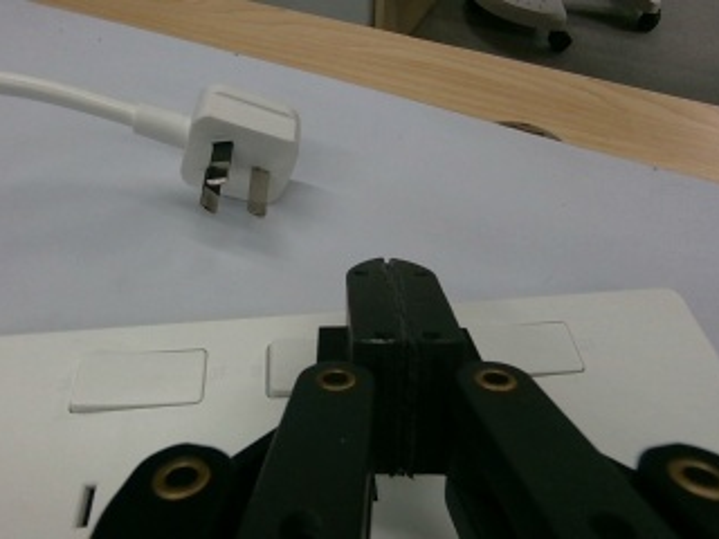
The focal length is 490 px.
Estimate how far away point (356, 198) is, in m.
0.18
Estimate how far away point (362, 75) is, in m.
0.28
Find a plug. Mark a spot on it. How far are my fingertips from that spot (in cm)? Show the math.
Where the fingertips would meet: at (383, 297), depth ≈ 11.2 cm
Plug: at (241, 135), depth ≈ 15.7 cm
Forward = object depth - fingertip depth = 15.7 - 11.2 = 4.5 cm
Right of the fingertips ≈ -4.2 cm
Down from the fingertips ≈ -4.9 cm
Distance = sqrt(forward^2 + right^2 + down^2) = sqrt(4.5^2 + (-4.2)^2 + (-4.9)^2) = 7.9 cm
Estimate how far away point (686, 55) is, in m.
1.51
